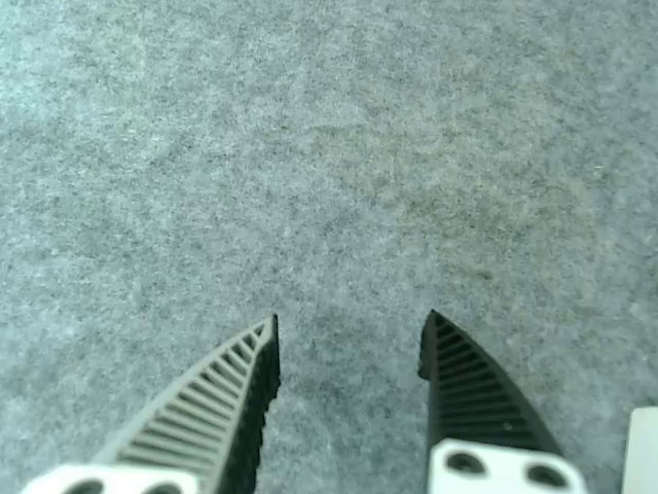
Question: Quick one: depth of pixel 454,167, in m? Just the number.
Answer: 0.195

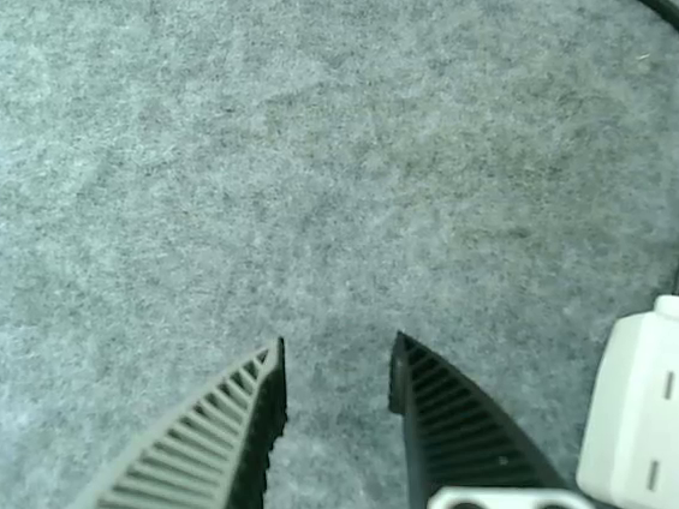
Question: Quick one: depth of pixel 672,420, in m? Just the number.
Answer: 0.127

